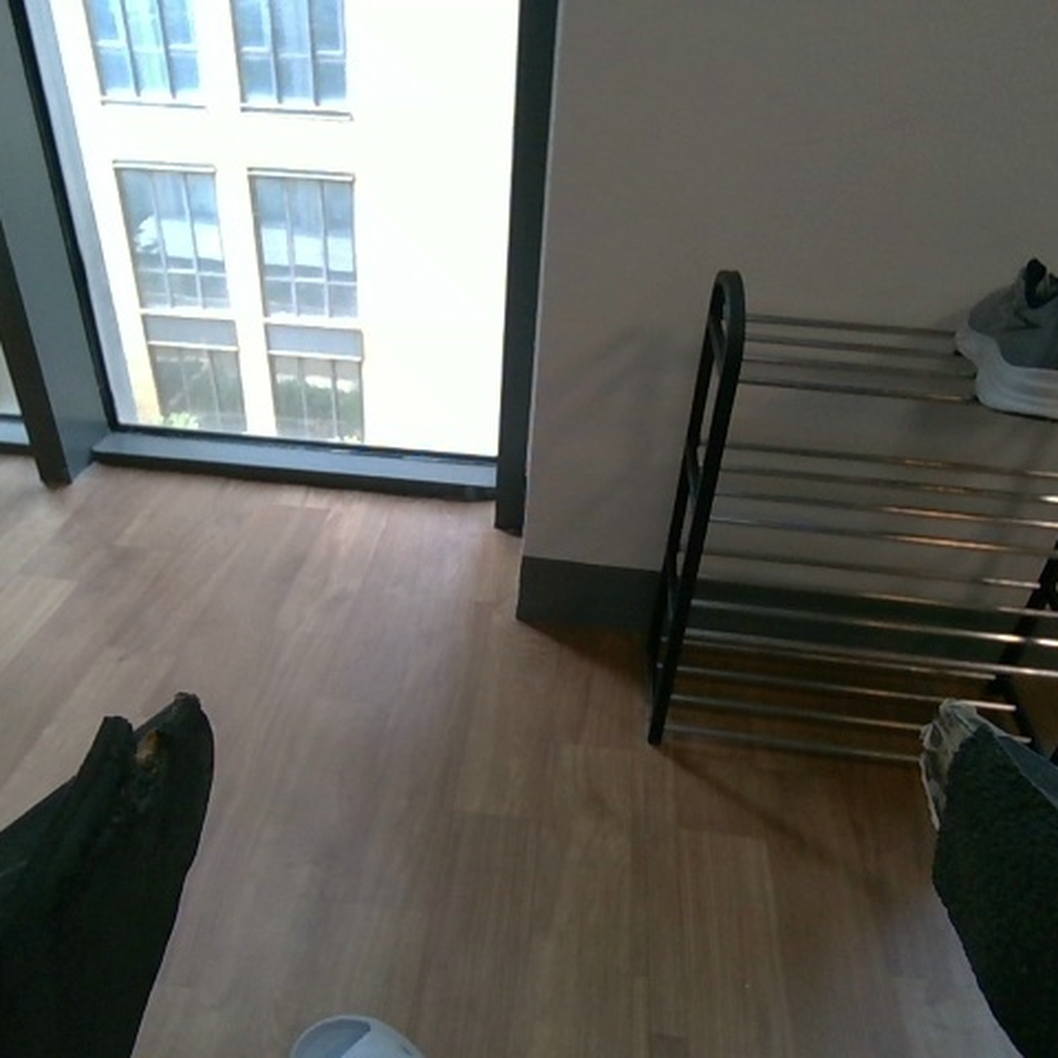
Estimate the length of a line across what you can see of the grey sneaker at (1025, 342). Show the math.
Real size ~ 12.2 cm
Endpoints: (1014, 410), (1038, 262)
Size in pixels = sqrt((1038 - 1014)**2 + (410 - 262)**2) = 150 px
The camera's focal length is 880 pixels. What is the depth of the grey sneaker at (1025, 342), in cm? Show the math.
Depth = focal length * real size / size in pixels = 880 * 12.2 / 150 = 71.6 cm
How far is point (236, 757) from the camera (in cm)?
99.4
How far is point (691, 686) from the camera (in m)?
1.058
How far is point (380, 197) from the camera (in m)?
1.369
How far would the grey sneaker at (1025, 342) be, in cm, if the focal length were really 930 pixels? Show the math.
Depth = focal length * real size / size in pixels = 930 * 12.2 / 150 = 75.6 cm
